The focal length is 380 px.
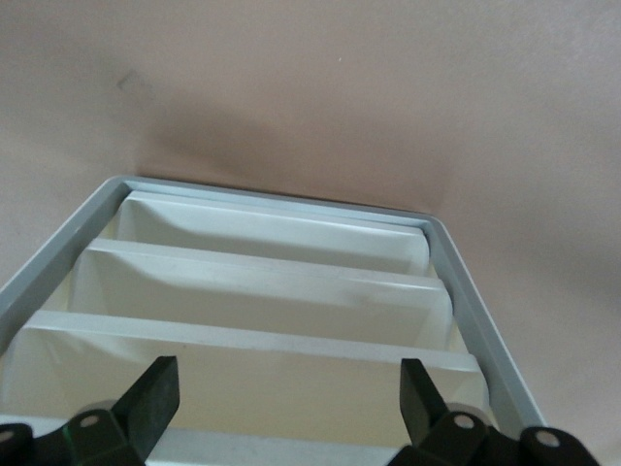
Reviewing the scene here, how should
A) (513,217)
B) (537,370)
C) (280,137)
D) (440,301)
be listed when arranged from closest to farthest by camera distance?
(440,301), (280,137), (513,217), (537,370)

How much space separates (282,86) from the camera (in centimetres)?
27.6

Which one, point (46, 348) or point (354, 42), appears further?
point (354, 42)

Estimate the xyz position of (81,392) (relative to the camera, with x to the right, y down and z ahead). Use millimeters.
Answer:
(-140, 94, 224)

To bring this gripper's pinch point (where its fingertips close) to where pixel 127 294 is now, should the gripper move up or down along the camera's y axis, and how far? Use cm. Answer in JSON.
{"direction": "up", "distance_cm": 2.1}

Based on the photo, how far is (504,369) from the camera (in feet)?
0.693

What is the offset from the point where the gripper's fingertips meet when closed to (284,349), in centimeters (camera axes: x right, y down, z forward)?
(-0.5, -0.1, 4.1)

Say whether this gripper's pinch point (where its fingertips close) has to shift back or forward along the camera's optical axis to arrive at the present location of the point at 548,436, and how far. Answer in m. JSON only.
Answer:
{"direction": "back", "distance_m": 0.068}

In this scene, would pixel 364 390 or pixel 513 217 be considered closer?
pixel 364 390

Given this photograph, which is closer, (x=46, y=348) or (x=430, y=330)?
(x=46, y=348)

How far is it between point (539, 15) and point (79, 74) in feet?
1.059

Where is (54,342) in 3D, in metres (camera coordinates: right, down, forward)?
(-0.137, 0.056, 0.198)

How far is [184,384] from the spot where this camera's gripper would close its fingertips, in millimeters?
87

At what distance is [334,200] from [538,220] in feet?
0.609

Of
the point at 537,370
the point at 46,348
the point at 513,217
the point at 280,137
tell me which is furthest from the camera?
the point at 537,370

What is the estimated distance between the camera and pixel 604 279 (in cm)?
37.6

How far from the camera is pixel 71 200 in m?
0.340

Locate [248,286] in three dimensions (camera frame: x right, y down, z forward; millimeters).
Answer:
(-46, 35, 269)

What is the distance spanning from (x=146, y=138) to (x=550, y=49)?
1.003ft

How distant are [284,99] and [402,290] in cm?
16.5

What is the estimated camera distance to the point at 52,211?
347mm

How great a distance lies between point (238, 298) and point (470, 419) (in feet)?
0.650

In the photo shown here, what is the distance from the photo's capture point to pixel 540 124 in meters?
0.287

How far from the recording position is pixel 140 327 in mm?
200

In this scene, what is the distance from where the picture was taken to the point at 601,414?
51.9 centimetres

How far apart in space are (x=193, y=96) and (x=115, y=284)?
14.9 cm

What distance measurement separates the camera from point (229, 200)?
1.040 ft
